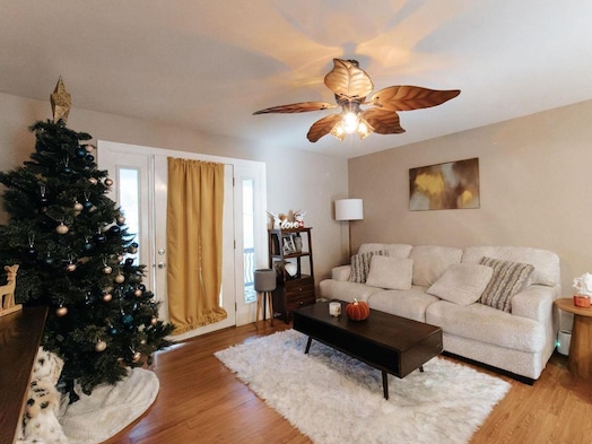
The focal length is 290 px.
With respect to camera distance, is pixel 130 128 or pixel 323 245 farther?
pixel 323 245

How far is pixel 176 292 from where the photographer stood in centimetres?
332

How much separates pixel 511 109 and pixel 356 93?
223 centimetres

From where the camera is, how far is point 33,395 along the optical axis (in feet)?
4.41

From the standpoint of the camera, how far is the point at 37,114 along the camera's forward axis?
2630 millimetres

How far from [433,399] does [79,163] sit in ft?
10.3

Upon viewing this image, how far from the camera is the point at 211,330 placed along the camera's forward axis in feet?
11.8

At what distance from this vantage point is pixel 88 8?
1.51m

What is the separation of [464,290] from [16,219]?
3.75 metres

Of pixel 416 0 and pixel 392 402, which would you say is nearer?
pixel 416 0

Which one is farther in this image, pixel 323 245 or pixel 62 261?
pixel 323 245

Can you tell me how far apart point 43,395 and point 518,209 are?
418 cm

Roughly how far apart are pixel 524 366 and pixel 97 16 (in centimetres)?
372

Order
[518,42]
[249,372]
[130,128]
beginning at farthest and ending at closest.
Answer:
[130,128], [249,372], [518,42]

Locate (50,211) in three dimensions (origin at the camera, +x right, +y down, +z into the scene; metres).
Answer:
(-1.63, -0.07, 2.02)

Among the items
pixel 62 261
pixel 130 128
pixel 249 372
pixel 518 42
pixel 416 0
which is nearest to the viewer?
pixel 416 0

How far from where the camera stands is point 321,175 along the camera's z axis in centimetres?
476

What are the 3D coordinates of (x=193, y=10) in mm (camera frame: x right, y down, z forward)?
(-526, -1102, 1510)

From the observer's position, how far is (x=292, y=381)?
2.43m

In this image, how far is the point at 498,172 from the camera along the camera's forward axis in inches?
129

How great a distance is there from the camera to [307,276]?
4.14 m

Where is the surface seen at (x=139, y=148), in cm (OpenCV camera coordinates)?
(-164, -78, 314)

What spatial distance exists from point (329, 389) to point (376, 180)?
3255 millimetres
